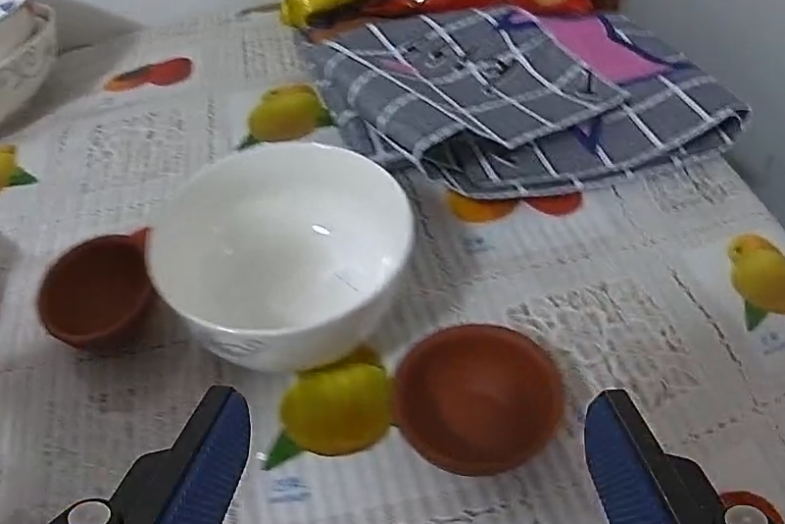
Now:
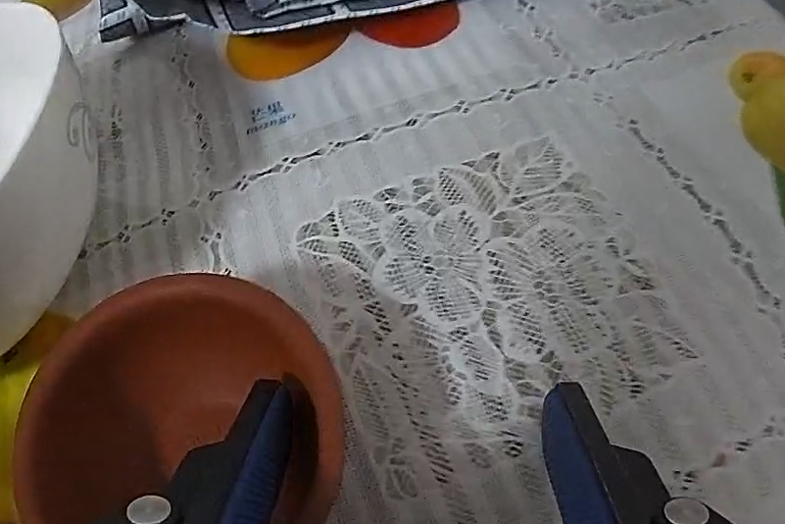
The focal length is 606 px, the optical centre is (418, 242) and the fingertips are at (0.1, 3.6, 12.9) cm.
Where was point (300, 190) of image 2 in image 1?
[503, 291]
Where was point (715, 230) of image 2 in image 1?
[712, 328]
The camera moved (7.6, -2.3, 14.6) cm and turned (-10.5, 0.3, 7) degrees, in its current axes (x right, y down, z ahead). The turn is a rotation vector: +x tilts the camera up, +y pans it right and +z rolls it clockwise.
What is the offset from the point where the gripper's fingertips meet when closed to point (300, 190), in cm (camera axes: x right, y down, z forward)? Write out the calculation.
Same point in image 1: (503, 291)
Lens distortion: small
Corrected for the turn = (503, 291) rotated by (10.5, -0.3, -7) degrees = (499, 169)
Disparity in x = 499 - 300 = 199 px
Pixels from centre = 499 - 418 = 81 px
Depth = (focal length * move right - pixels from centre * move ahead) / disparity = (606 * 7.6 - 81 * 14.6) / 199 = (4605.6 - 1182.6) / 199 = 3423 / 199 = 17.2 cm
Right of the camera = (x - centre x) * depth / focal length = (300 - 418) * 17.2 / 606 = -3.3 cm
Down from the camera = (y - centre y) * depth / focal length = (190 - 242) * 17.2 / 606 = -1.5 cm
Offset = (right, down, depth) - fingertips = (-3.3, -1.5, 17.2) - (0.1, 3.6, 12.9) = (-3.4, -5.1, 4.3) cm
Would closing now pinch that exact spot? no
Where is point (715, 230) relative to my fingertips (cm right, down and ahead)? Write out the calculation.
Same point in image 1: (712, 328)
Lens distortion: too large to triangulate
Depth by eye ≈ 14.2 cm
Right of the camera ≈ 7.6 cm
Down from the camera ≈ -0.3 cm
Offset = (right, down, depth) - fingertips = (7.6, -0.3, 14.2) - (0.1, 3.6, 12.9) = (7.5, -3.9, 1.3) cm
Would closing now pinch that exact spot? no
